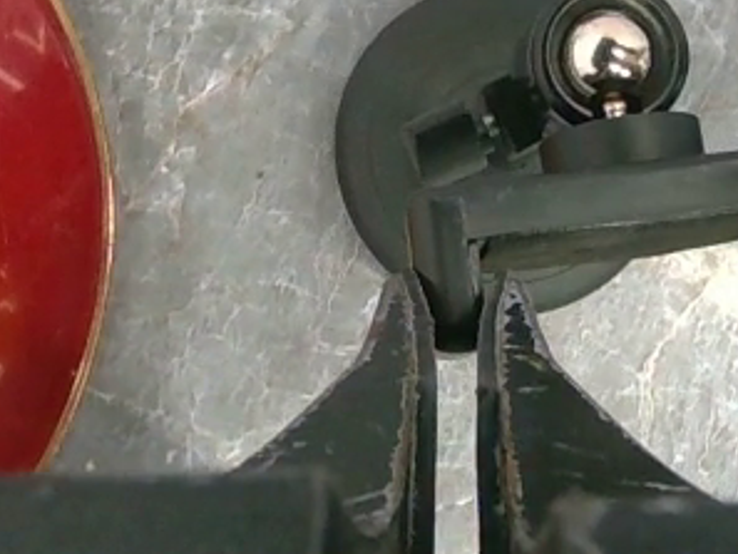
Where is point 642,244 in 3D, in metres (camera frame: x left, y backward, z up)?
(-0.043, -0.151, 0.005)

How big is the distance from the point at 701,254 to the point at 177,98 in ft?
0.614

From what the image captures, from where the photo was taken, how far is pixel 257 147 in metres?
0.333

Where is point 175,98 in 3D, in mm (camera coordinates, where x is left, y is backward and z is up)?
(65, -334, 61)

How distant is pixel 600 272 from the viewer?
320 millimetres

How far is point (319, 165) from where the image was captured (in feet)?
1.092

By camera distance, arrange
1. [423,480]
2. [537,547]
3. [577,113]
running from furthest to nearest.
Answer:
1. [577,113]
2. [423,480]
3. [537,547]

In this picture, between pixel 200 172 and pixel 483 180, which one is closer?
pixel 483 180

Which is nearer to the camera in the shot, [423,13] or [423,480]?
[423,480]

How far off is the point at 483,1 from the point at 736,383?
0.515 feet

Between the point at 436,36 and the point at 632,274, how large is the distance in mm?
105

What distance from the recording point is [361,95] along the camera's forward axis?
318 mm

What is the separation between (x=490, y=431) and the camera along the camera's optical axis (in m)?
0.093

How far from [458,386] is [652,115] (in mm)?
53

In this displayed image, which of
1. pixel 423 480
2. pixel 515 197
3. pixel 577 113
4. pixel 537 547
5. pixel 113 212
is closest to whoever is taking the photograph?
pixel 537 547

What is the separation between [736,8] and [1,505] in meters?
0.338

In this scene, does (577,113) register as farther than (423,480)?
Yes

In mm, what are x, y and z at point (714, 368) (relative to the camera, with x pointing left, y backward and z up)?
(-119, -329, -32)

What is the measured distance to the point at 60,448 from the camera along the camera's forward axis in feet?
1.109

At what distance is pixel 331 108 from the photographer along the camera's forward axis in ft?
1.090

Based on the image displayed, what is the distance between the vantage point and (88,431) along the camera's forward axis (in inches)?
13.29

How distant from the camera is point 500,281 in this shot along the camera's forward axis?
0.462 ft

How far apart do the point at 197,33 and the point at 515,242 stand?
0.721 ft
